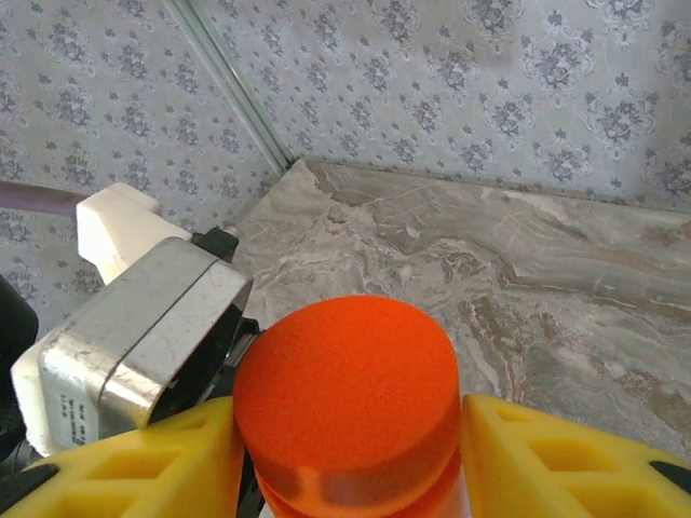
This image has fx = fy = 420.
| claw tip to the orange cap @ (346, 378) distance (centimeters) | 1.5 |
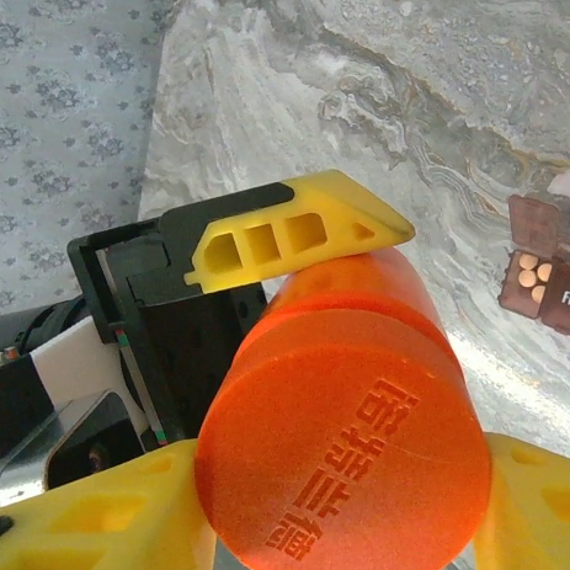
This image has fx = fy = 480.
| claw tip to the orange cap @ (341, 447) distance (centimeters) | 1.9 |
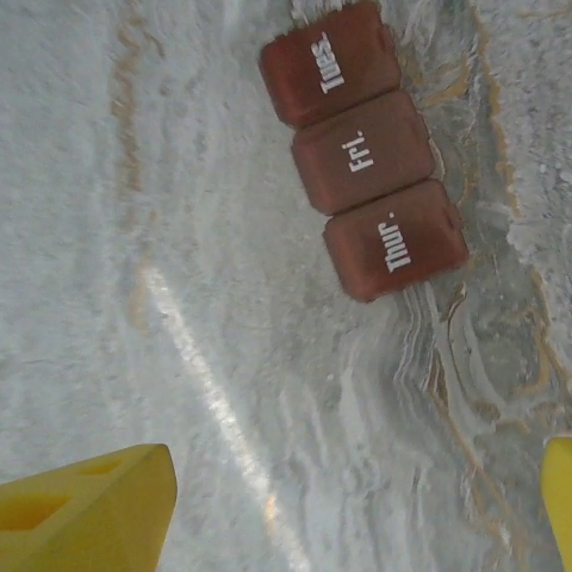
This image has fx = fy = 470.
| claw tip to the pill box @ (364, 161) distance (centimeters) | 8.7 |
